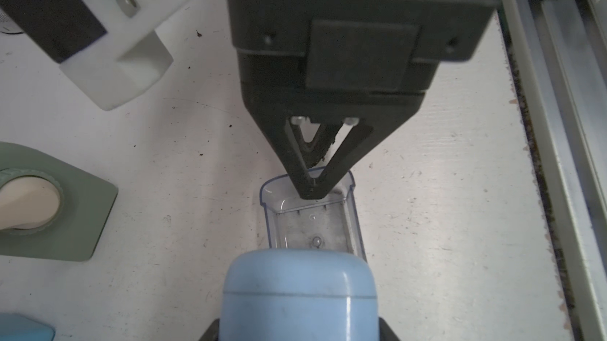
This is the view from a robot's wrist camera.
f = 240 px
Input: How much up-down offset separates the light blue pencil sharpener at (296, 283) from the TCP's approach line in the tool frame, in centimetres? Roughly is fine.
Output: up 3 centimetres
